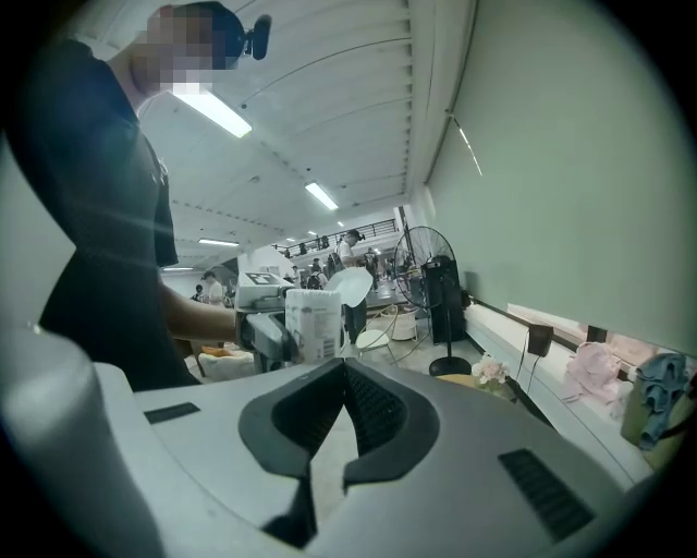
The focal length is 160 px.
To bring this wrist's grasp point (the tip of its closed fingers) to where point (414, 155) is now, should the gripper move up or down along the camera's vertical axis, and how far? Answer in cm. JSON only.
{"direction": "up", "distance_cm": 202.9}

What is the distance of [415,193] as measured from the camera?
10.664 ft

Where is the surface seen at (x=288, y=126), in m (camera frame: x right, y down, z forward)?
(-0.701, -1.777, 1.495)

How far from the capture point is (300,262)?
18.326 feet

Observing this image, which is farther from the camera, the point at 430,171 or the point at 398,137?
the point at 430,171

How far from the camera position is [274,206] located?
10.979ft

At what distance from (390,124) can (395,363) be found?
122.35 inches

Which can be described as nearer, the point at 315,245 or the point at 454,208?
the point at 454,208

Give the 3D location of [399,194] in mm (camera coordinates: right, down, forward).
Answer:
(1359, -2129, 3926)

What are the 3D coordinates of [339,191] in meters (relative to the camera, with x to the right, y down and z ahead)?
(-0.169, -1.858, 3.361)

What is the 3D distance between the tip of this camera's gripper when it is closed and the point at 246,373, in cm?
251.3

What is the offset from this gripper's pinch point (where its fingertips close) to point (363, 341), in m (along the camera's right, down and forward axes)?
(0.164, 0.584, 1.423)

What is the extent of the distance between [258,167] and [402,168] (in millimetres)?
2609

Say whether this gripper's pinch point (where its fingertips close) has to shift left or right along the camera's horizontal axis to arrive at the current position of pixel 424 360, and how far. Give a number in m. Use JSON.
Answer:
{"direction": "right", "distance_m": 0.922}

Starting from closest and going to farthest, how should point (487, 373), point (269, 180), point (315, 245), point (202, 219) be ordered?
point (487, 373), point (269, 180), point (202, 219), point (315, 245)

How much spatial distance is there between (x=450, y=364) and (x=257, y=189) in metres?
3.862

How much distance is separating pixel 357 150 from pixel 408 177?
1446mm

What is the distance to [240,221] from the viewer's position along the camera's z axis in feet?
11.519

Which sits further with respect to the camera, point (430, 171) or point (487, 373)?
point (430, 171)

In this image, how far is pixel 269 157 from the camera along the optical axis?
1.917 metres

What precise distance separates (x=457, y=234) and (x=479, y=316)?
4.051 feet

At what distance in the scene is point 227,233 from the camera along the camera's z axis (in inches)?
152.55

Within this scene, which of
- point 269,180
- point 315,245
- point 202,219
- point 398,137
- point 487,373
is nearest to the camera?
point 487,373

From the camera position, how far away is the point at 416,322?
2965mm

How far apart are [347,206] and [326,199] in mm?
1334

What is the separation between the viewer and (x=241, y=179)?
7.080 feet

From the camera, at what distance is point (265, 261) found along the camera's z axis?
17.183ft
